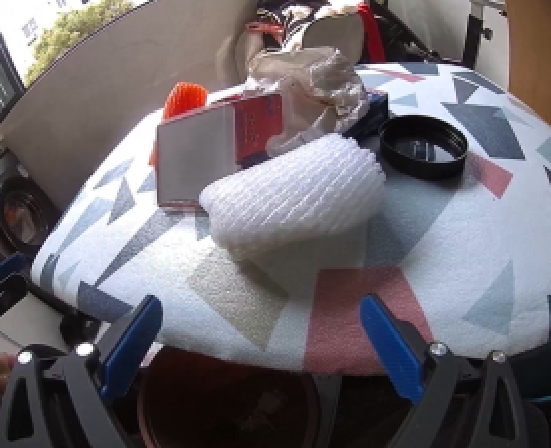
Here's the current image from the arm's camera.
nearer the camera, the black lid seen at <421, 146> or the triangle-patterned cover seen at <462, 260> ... the triangle-patterned cover
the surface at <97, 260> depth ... 9.7 in
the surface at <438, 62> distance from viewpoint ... 23.6 in
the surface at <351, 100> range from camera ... 7.6 in
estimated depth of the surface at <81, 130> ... 36.4 in
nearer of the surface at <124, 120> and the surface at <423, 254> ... the surface at <423, 254>
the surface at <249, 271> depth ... 7.0 in
